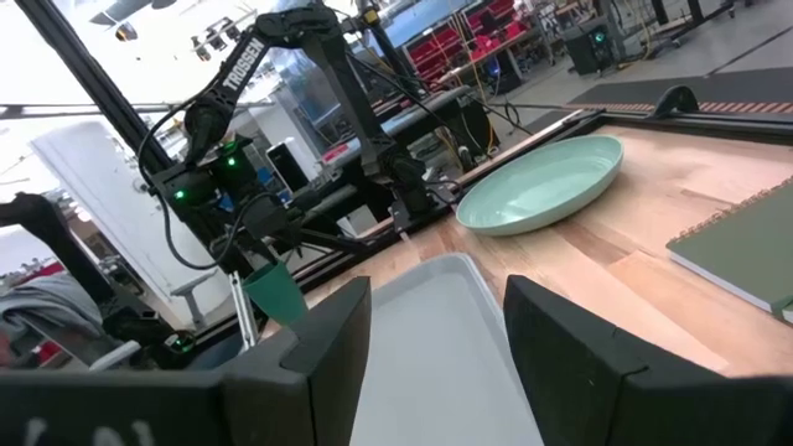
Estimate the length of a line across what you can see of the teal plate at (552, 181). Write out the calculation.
Physical size ≈ 24.5 cm
Edge pixels: (462, 223), (622, 150)
Size in pixels = √((622 - 462)² + (223 - 150)²) = 176 px
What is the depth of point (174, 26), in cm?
396.6
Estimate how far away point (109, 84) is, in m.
0.664
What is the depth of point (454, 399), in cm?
34.9
